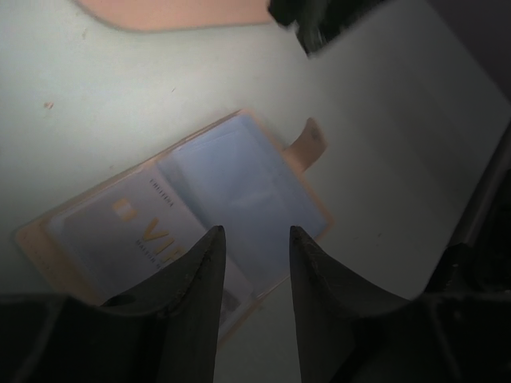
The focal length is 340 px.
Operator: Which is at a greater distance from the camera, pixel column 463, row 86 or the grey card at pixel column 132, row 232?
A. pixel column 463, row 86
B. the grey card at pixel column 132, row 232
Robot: A. pixel column 463, row 86
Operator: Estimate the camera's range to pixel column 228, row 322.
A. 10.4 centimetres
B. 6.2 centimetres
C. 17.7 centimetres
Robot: C. 17.7 centimetres
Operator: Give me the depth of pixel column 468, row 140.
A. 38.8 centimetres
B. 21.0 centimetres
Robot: A. 38.8 centimetres
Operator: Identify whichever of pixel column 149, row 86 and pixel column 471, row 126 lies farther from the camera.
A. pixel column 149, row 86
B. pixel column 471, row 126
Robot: B. pixel column 471, row 126
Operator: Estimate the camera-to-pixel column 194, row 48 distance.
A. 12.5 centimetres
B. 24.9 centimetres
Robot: B. 24.9 centimetres
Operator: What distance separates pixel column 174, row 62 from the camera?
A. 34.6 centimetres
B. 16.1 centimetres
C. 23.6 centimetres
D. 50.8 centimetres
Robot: C. 23.6 centimetres
